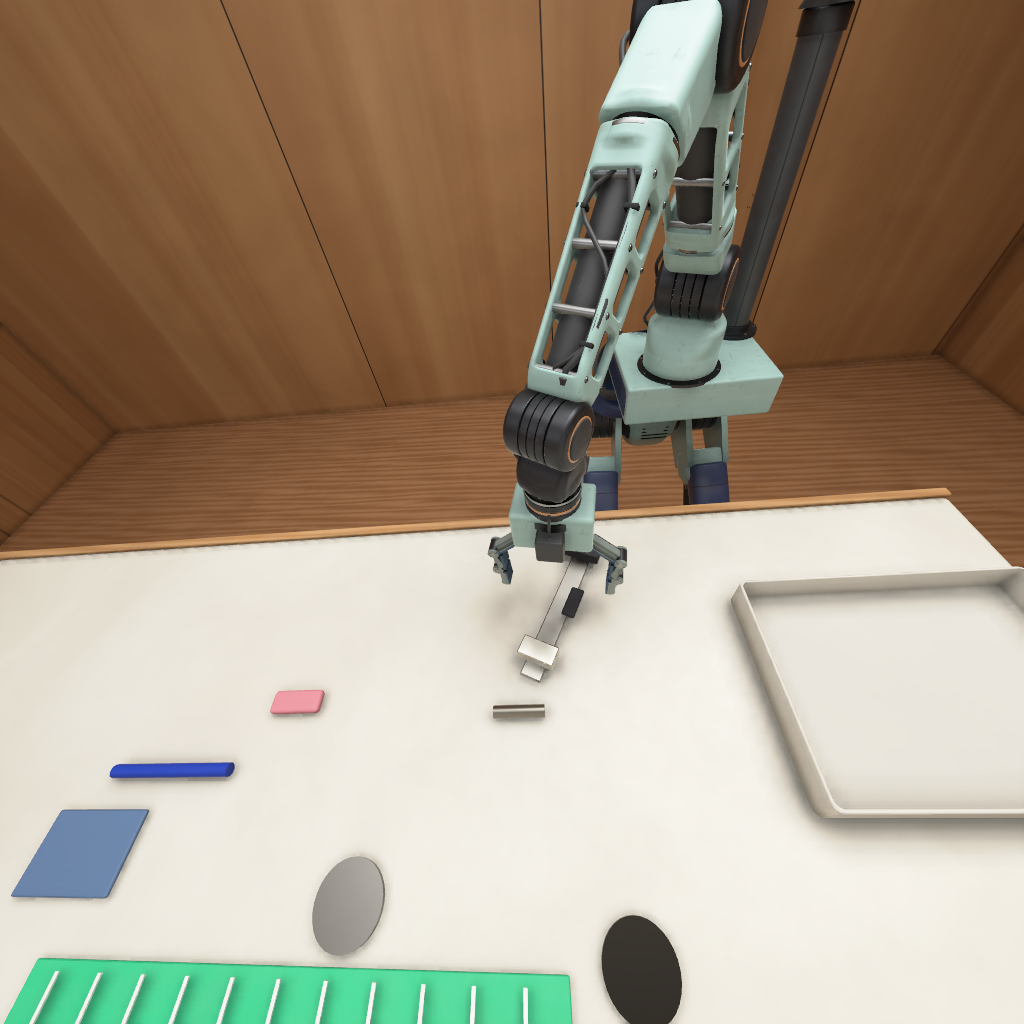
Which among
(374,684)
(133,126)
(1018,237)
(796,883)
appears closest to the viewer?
(796,883)

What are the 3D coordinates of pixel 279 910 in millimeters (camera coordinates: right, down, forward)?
(-245, 421, 425)

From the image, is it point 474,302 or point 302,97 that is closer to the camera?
point 302,97

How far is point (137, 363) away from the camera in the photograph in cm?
220.4

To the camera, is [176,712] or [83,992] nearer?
[83,992]

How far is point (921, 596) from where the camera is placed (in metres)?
0.56

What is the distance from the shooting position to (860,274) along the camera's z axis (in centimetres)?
185.1

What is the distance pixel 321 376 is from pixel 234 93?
1104mm

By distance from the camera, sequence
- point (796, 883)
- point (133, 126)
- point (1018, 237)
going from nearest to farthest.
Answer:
point (796, 883) < point (133, 126) < point (1018, 237)

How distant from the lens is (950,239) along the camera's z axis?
68.70 inches

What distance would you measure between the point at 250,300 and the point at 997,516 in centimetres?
324.8

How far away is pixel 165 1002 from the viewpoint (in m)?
0.39

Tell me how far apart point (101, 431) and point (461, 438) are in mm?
2278

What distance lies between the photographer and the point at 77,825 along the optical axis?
0.49m

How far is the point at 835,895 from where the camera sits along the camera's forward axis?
0.39 m

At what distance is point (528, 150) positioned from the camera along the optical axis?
1535 mm

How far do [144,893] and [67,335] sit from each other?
111.92 inches

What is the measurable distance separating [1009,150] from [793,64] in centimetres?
194.6

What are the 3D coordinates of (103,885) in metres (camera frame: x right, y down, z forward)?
(-0.457, 0.418, 0.451)

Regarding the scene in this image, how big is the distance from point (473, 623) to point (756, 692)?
1.271ft

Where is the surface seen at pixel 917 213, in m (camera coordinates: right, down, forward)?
(1.687, -1.242, 1.676)

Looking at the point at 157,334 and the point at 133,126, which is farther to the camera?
the point at 157,334

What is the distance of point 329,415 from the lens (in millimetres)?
2415
